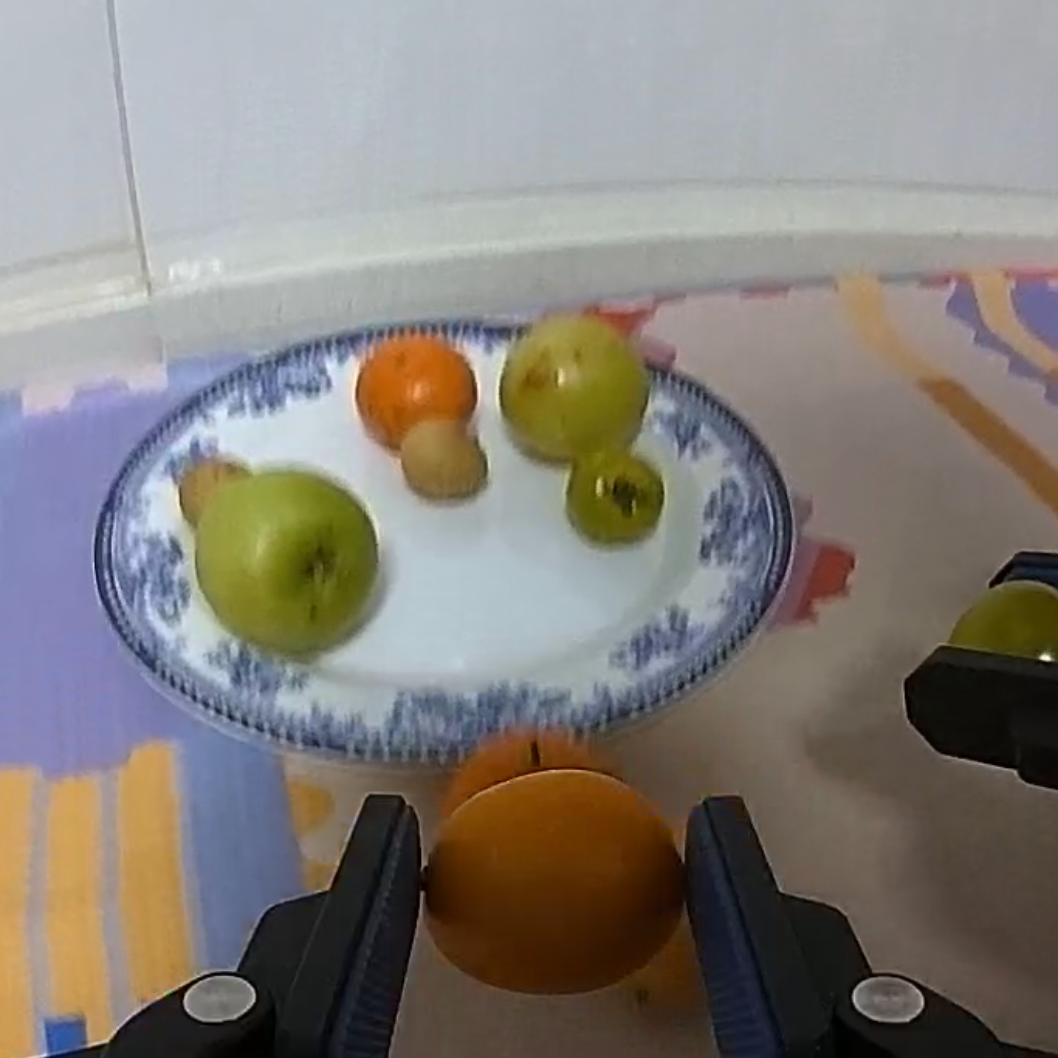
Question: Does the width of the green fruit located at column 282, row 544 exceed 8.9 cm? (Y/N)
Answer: N

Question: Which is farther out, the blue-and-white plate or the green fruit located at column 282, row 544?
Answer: the blue-and-white plate

